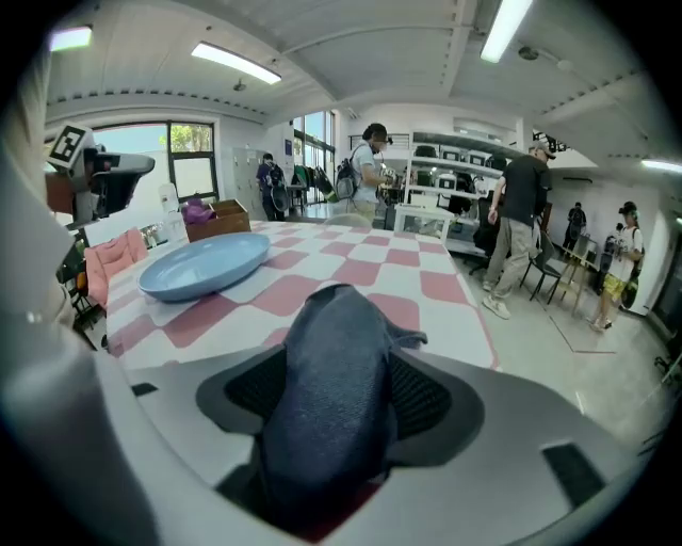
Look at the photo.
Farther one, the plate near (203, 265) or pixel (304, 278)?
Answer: plate near (203, 265)
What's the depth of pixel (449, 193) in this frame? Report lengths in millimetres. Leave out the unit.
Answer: 1936
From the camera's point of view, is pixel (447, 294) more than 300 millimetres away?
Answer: No.
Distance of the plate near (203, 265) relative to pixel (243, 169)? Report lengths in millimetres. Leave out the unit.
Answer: 3307
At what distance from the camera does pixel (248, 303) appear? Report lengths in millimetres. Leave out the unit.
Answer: 180
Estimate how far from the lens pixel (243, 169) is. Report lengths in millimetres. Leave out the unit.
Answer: 2503
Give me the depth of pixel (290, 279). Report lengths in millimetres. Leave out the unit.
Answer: 231
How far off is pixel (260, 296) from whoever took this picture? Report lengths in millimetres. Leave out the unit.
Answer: 193
